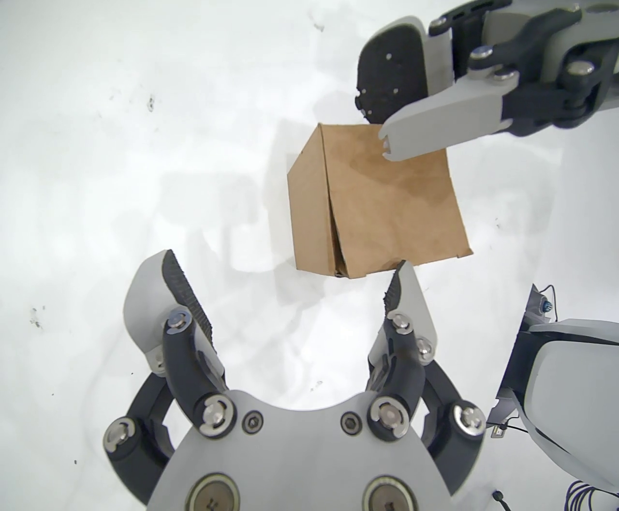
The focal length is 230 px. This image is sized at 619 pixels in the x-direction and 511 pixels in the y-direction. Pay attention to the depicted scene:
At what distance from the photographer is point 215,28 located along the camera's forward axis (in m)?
0.174

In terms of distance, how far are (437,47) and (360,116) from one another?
4.17 inches

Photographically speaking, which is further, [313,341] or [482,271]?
[482,271]

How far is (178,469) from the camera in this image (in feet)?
0.168

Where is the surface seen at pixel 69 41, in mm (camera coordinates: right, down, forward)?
(-173, -164, 147)

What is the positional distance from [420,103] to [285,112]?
12.8cm

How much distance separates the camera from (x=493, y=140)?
0.255m

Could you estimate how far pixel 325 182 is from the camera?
0.387 feet

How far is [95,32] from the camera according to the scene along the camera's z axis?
151 millimetres

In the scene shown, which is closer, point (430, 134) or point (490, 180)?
point (430, 134)

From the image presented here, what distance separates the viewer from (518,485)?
148.9 cm

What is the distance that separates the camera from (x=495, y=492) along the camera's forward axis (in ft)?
4.574

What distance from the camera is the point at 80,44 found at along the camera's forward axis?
14.9 centimetres

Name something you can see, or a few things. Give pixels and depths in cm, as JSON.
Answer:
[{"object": "darker stain", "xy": [387, 178], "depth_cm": 12.4}]

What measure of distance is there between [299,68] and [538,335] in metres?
0.801

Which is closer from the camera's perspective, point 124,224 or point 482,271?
point 124,224

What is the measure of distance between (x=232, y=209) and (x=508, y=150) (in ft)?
1.081

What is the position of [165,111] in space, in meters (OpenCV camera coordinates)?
(-0.102, -0.113, 0.167)
